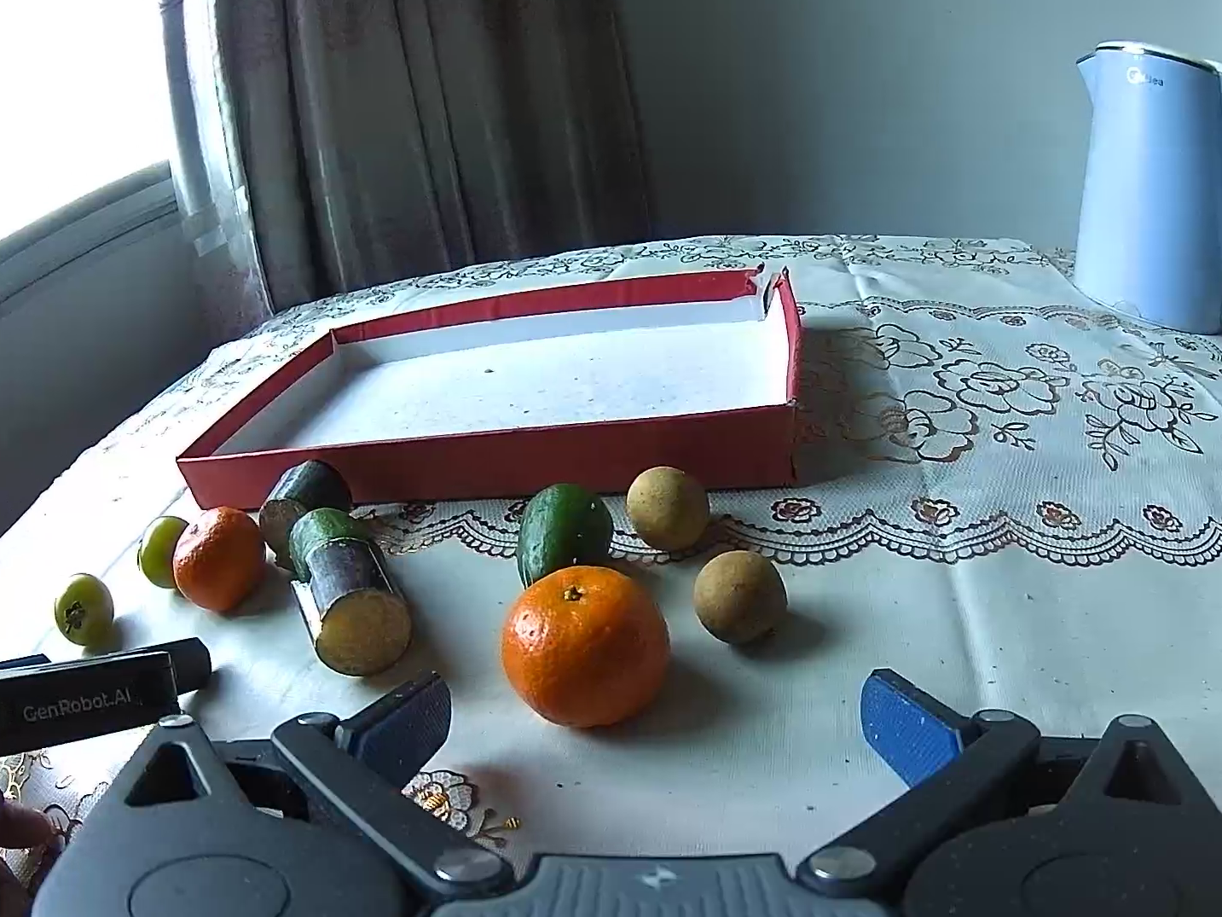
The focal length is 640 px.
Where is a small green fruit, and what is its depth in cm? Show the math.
Location: (565, 533)
Edges: (516, 543), (610, 513)
Apparent size = √((610 − 516)² + (543 − 513)²) = 99 px
True size ≈ 3.2 cm
Distance = focal length × true size ÷ apparent size = 640 × 3.2 ÷ 99 = 20.7 cm
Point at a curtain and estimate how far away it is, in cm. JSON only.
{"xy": [425, 119], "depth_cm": 80.6}
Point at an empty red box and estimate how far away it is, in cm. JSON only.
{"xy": [510, 461], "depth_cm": 24.6}
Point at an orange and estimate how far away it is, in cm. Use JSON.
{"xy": [587, 644], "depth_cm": 15.1}
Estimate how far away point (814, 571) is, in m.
0.207
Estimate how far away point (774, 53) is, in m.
0.949
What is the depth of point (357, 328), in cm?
41.8
